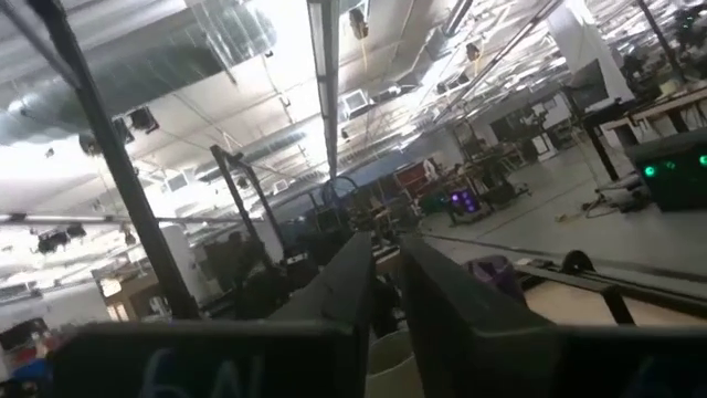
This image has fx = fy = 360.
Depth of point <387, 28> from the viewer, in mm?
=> The camera is 3814 millimetres from point <387, 28>.
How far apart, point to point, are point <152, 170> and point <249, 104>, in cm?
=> About 142.1 centimetres, straight-line.
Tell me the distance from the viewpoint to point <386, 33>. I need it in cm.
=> About 388.7 centimetres from the camera.
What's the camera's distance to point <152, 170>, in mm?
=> Depth: 4162 millimetres.
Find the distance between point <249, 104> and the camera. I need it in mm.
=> Approximately 3859 millimetres.
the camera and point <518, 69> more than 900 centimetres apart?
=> No.
